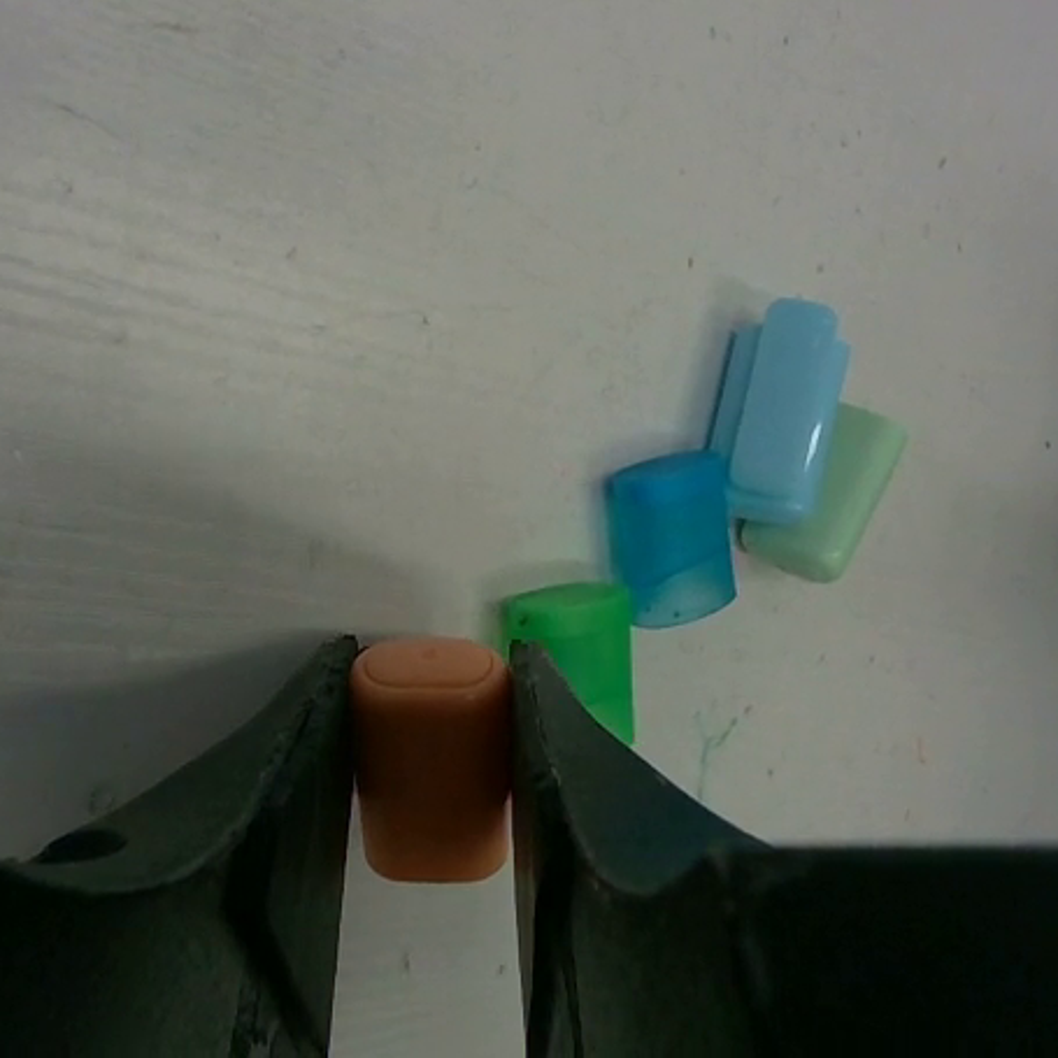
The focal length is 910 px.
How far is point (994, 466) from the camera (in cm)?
27.4
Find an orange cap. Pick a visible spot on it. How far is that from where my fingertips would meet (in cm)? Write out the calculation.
Where the fingertips would meet: pixel (448, 657), depth: about 14.8 cm
Orange cap: pixel (429, 696), depth: about 12.3 cm
Ahead = object depth - fingertip depth = 12.3 - 14.8 = -2.5 cm
Right of the fingertips: about -0.1 cm
Down from the fingertips: about 0.1 cm
Total distance = sqrt(ahead^2 + right^2 + down^2) = sqrt((-2.5)^2 + (-0.1)^2 + 0.1^2) = 2.5 cm
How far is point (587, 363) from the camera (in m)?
0.175
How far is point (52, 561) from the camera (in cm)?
12.4
